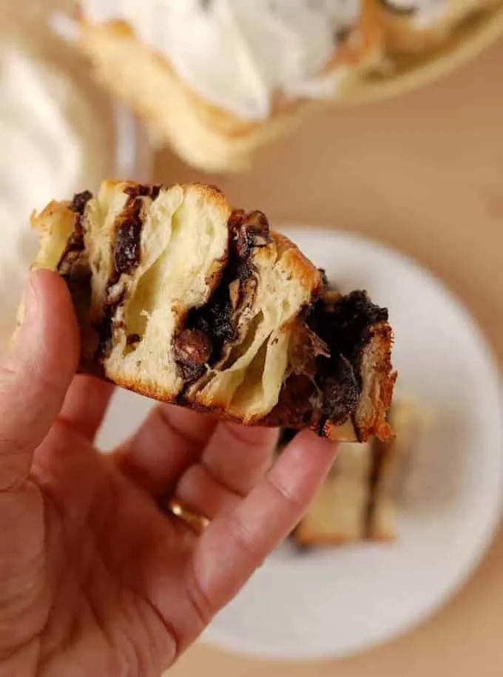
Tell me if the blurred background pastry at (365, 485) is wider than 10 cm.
no
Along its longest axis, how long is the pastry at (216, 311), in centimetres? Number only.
10.1
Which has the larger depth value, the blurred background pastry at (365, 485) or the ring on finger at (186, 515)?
blurred background pastry
